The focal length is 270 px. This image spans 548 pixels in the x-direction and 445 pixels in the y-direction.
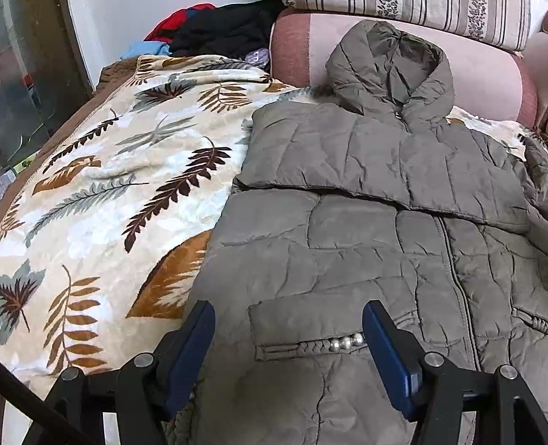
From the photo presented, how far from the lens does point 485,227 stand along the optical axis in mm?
269

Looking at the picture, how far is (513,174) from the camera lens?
315 mm

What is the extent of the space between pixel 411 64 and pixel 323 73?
0.715 feet

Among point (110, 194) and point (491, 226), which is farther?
point (110, 194)

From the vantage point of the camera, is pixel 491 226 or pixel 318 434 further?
pixel 491 226

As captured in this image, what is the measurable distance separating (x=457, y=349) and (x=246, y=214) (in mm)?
246

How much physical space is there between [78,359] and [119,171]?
29.6 centimetres

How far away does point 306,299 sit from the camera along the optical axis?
22.0 centimetres

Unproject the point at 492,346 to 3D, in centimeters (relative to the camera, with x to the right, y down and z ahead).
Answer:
(19.7, 11.2, 17.0)

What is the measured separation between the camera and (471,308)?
0.201m

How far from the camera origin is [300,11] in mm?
562

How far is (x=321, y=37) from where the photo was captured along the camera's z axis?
549 mm

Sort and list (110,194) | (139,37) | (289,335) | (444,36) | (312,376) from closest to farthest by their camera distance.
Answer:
(312,376) < (289,335) < (110,194) < (444,36) < (139,37)

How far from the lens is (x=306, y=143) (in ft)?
1.063

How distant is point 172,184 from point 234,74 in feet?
1.254

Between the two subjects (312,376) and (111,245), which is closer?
(312,376)

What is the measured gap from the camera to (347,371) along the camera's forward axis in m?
0.180

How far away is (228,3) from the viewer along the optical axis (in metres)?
0.698

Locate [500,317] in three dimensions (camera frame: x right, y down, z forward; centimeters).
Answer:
(21.9, 9.1, 18.6)

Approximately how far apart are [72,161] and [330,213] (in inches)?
20.50

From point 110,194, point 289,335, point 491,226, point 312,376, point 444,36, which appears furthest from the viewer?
point 444,36

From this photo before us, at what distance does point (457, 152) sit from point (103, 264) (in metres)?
0.514

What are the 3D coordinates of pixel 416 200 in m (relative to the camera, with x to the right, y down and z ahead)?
(0.162, -0.027, 0.282)
